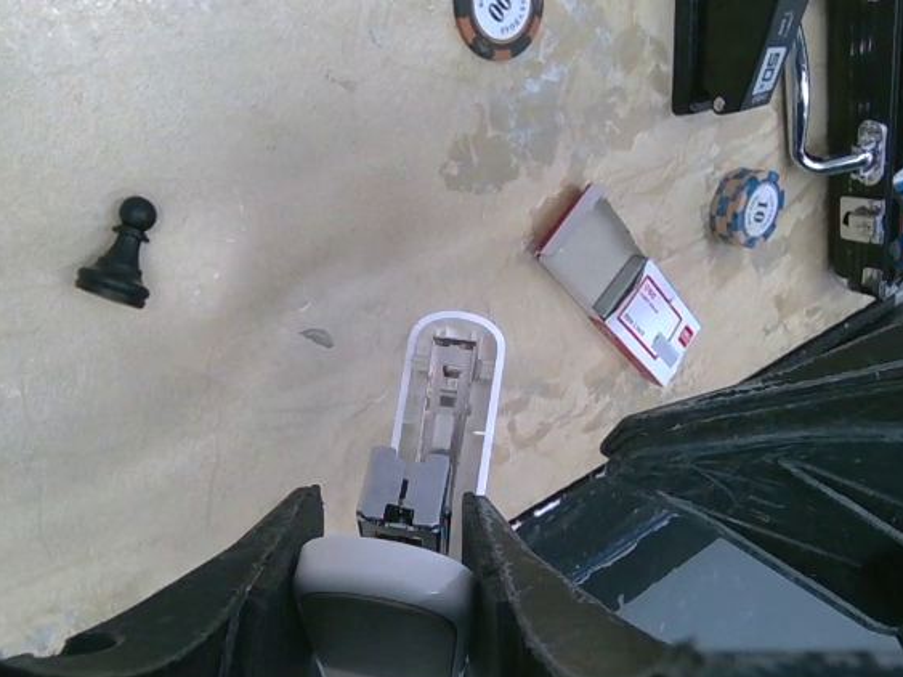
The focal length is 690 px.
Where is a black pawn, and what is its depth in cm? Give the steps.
Location: (109, 279)
Edges: (108, 299), (145, 199)
Apparent size = √((145 - 108)² + (299 - 199)²) = 107 px
Actual size ≈ 3.3 cm
Depth = focal length × actual size / apparent size = 690 × 3.3 / 107 = 21.3 cm
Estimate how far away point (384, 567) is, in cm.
10.9
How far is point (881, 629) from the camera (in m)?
0.159
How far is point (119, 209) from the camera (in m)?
0.211
